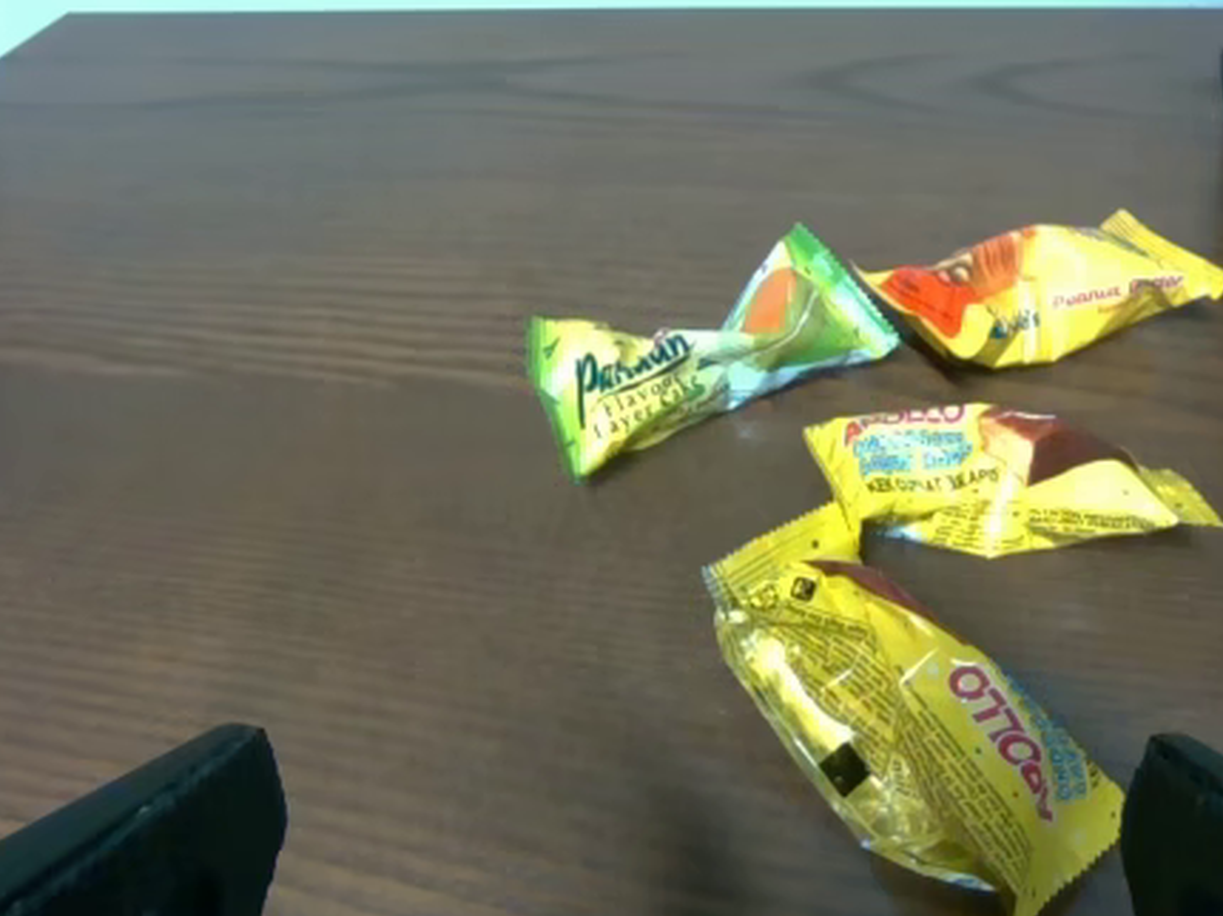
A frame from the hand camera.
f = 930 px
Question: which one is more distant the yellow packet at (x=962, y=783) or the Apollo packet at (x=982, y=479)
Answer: The Apollo packet

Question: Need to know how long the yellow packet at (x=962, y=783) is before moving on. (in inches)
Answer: Approx. 4.1 inches

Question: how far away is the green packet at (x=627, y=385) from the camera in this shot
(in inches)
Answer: Approx. 11.5 inches

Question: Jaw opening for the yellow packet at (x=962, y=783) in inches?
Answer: Approx. 2.0 inches

